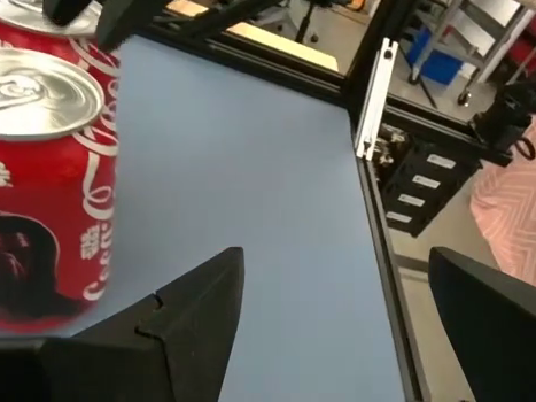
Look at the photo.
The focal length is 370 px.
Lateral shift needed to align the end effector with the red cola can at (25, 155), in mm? 100mm to the left or so.
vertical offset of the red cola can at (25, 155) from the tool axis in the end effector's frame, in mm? Move 28mm up.
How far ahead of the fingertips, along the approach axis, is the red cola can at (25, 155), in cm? Approx. 2.0cm.
